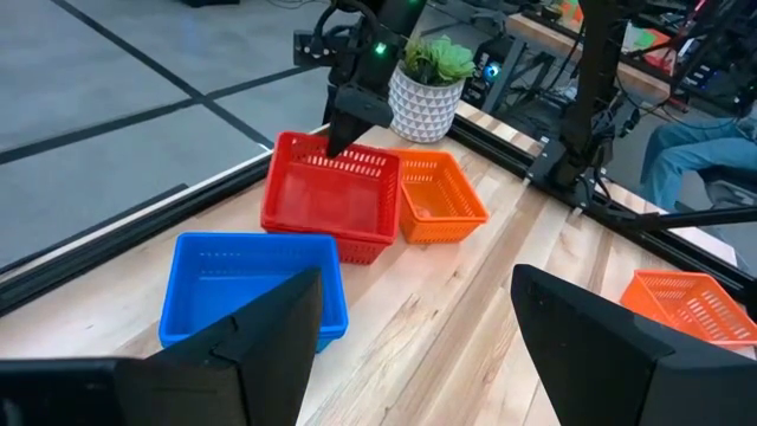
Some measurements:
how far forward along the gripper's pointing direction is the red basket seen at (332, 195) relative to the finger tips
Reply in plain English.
In the pointing direction, the distance still to close between the jaws and the red basket seen at (332, 195) is 409 millimetres.
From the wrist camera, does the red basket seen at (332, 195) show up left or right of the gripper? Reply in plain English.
Horizontally, the red basket seen at (332, 195) is offset from the gripper to the left.
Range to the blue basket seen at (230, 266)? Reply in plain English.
The blue basket seen at (230, 266) lies at roughly 413 millimetres from the camera.
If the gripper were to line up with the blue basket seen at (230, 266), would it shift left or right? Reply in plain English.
Aligning the TCP with the blue basket seen at (230, 266) requires a shift to the left.
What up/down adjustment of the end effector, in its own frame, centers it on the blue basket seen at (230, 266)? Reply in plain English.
The up/down move of the end effector in its own frame that lines it up with the blue basket seen at (230, 266) is 136 millimetres down.
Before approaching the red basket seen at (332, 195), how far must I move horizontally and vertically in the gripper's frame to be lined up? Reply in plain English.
To line the gripper up with the red basket seen at (332, 195) in its own frame, it should move 79 millimetres left and 97 millimetres down.
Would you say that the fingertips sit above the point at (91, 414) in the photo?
Yes.
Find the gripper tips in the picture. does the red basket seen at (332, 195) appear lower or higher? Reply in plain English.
The red basket seen at (332, 195) is higher in the picture.
